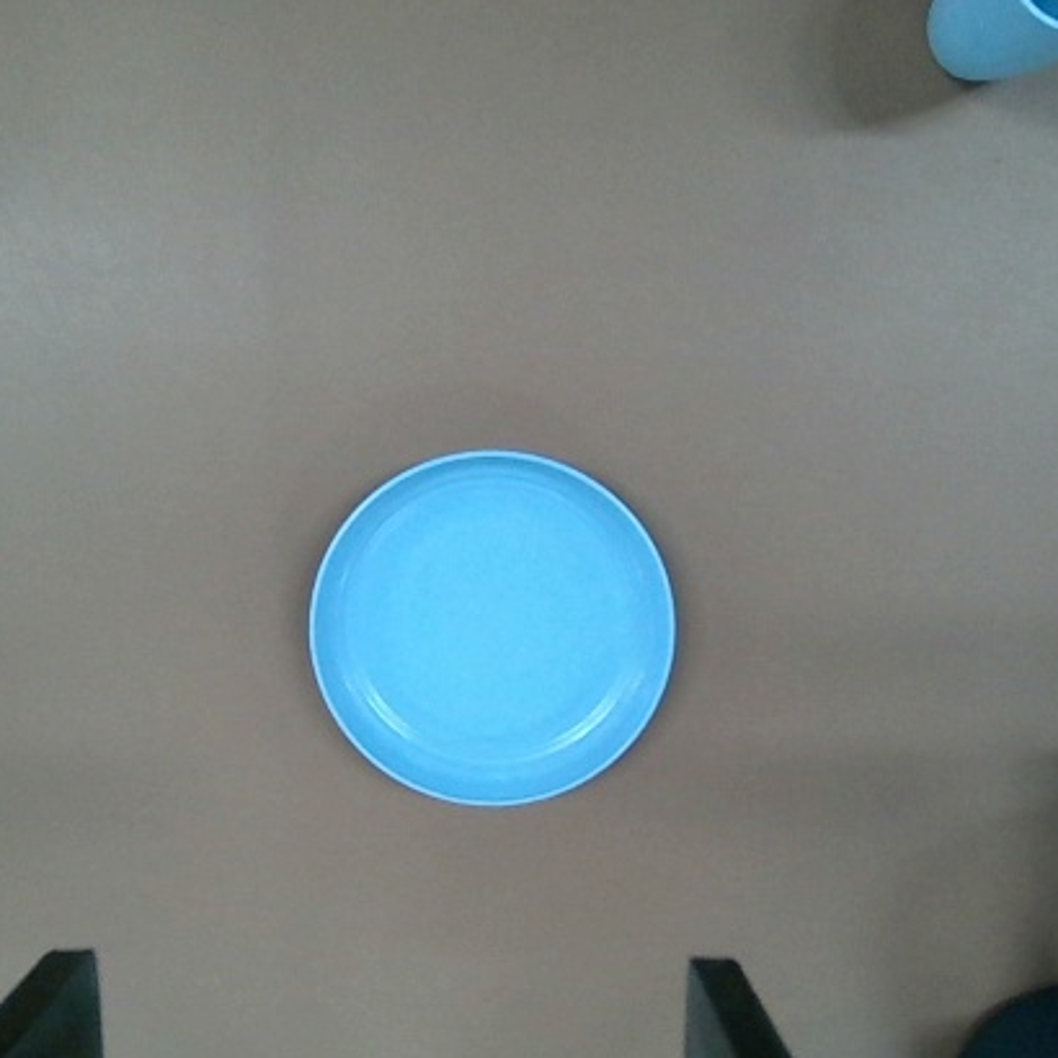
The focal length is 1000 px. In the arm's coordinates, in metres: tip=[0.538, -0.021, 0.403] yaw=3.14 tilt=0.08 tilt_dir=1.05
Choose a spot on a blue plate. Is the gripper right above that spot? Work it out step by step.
Blue plate: at (494, 602)
Spot straight below the gripper: (471, 590)
Gap right in the picture ≈ 0.013 m
Gap up in the picture ≈ -0.007 m
Picture right, in the arm's axes = (cos(yaw), sin(yaw)) = (cos(3.14), sin(3.14)) = (-1.000, 0.002)
Picture up, in the arm's axes = (-sin(yaw), cos(yaw)) = (-0.002, -1.000)
Move = gap right × picture right + gap up × picture up = 0.013 × (-1.000, 0.002) + (-0.007) × (-0.002, -1.000) = (-0.013, 0.007) m
New position = tip + move = (0.538, -0.021) + (-0.013, 0.007) = (0.525, -0.014) m
Distance to move = √((-0.013)² + 0.007²) = 0.015 m
Lined up (within 0.02 m)? 0.015 < 0.02, so yes
